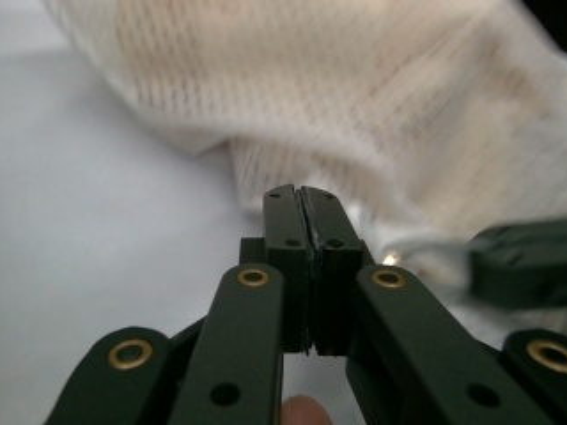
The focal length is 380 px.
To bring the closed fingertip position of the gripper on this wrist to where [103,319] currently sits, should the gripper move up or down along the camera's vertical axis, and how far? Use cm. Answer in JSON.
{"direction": "down", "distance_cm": 3.3}

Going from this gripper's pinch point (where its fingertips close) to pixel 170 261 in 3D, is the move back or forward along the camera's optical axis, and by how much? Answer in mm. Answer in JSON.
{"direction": "forward", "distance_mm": 44}

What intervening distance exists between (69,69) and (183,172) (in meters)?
0.105

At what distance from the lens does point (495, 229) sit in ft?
0.376

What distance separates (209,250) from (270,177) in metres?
0.042

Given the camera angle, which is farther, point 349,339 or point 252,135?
point 252,135

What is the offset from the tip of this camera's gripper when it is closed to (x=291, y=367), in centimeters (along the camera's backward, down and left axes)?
(-2.8, 5.0, 0.0)

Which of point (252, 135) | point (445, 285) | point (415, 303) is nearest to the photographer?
point (415, 303)

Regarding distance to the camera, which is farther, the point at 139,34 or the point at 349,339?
the point at 139,34

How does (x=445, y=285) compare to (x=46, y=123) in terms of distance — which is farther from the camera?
(x=46, y=123)

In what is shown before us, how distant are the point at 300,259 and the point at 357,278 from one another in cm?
1.3

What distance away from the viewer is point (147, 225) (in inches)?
6.48

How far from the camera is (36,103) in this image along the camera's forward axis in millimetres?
196

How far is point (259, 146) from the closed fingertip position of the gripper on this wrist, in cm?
6.9

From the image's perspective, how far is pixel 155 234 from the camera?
0.163 meters

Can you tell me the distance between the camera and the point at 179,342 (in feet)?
0.206

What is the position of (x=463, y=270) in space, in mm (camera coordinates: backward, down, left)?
(-110, 16, -50)

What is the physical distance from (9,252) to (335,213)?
12.9 cm

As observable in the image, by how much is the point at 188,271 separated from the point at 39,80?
15.0 cm

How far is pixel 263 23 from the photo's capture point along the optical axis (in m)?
0.166

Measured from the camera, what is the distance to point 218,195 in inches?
7.23

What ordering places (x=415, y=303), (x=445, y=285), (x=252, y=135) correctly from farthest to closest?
1. (x=252, y=135)
2. (x=445, y=285)
3. (x=415, y=303)

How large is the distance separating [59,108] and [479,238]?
0.205 m

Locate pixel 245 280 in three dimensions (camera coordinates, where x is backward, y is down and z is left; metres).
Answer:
(-0.074, 0.013, 0.007)

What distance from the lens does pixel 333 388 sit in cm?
14.0

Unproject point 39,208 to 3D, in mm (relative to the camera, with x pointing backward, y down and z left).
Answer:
(-158, -2, 105)

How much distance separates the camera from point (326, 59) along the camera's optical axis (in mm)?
177
